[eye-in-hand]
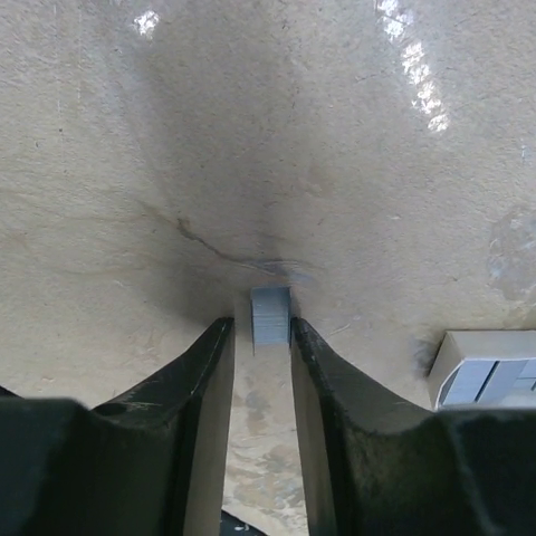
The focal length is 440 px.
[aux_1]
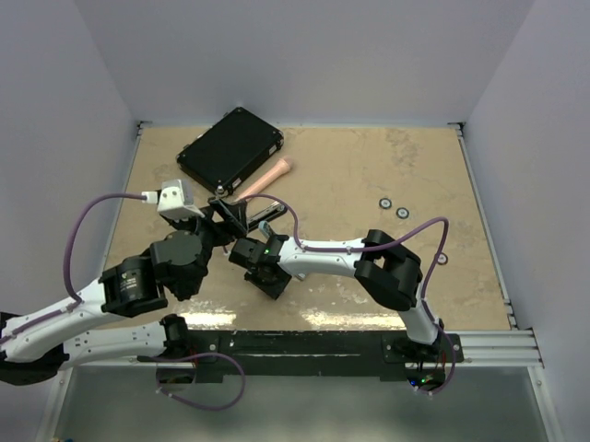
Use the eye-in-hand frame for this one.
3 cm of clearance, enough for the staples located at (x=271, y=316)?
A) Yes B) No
A
